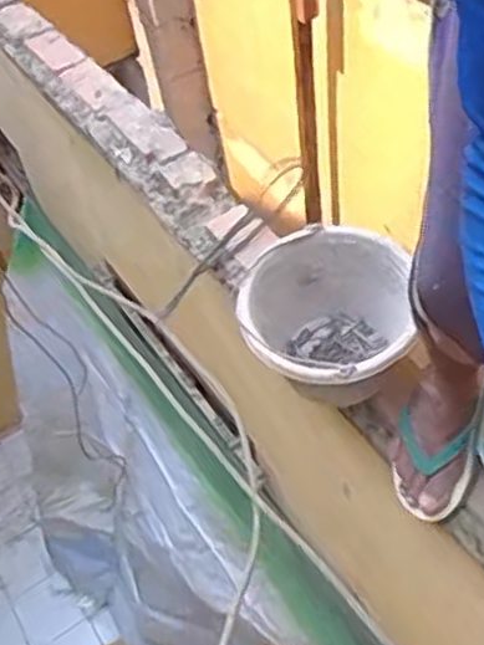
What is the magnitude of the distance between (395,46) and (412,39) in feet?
0.157

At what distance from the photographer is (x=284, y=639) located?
2.129 metres

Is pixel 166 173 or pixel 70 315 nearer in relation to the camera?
pixel 166 173

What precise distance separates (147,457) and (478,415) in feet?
5.434

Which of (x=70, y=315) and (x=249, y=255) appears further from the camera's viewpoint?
(x=70, y=315)

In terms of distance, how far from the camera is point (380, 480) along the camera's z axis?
1.231 metres

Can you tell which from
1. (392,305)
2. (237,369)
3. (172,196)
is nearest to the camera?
(392,305)

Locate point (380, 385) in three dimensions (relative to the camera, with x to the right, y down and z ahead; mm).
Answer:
(195, 89, 1144)

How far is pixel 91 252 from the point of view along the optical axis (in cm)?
221.8

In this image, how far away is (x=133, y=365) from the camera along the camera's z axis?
256.1cm

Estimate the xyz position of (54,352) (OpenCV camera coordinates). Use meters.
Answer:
(-0.628, 0.098, 2.662)

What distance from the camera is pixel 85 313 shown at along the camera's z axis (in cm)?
261.9

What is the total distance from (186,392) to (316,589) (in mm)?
608

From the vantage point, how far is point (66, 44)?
72.51 inches

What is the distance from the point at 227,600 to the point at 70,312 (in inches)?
40.40

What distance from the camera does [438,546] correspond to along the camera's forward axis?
1186 millimetres

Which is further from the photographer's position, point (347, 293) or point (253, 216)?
point (253, 216)

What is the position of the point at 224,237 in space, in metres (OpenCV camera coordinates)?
(-0.031, -0.148, 1.376)

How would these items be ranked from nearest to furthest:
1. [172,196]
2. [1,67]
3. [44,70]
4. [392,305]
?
[392,305] → [172,196] → [44,70] → [1,67]

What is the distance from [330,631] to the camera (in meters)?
2.086

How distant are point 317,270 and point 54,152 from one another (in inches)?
40.94

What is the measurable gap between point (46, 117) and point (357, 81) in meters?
0.979

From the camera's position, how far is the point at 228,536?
237.7 centimetres
